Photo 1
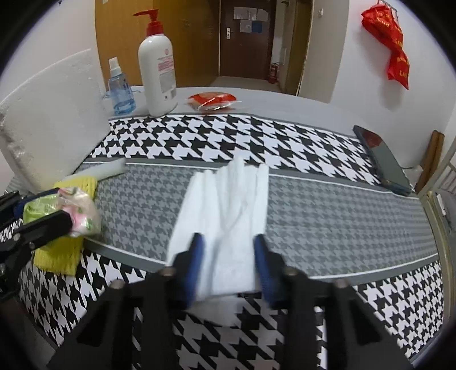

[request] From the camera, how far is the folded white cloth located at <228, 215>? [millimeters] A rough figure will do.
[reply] The folded white cloth located at <228, 215> appears at a camera distance of 132 millimeters.
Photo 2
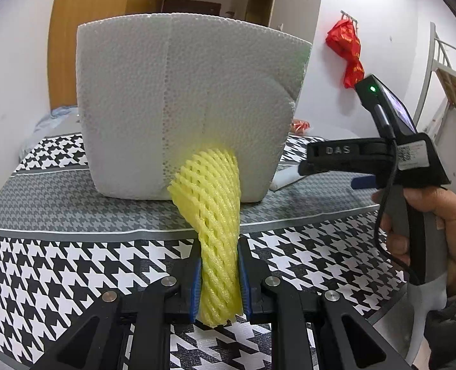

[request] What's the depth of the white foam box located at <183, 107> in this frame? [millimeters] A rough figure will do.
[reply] The z-distance from the camera to the white foam box located at <183, 107> is 122 millimeters.
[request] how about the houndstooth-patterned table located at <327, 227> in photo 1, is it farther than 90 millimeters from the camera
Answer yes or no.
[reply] yes
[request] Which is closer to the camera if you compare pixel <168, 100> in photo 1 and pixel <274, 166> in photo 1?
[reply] The nearer to the camera, of pixel <168, 100> in photo 1 and pixel <274, 166> in photo 1, is pixel <274, 166> in photo 1.
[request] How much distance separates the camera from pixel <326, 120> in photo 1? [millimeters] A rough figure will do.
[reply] The z-distance from the camera to pixel <326, 120> in photo 1 is 275 millimeters.
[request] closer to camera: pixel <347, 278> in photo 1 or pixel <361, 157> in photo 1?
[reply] Between pixel <361, 157> in photo 1 and pixel <347, 278> in photo 1, the nearer to the camera turns out to be pixel <347, 278> in photo 1.
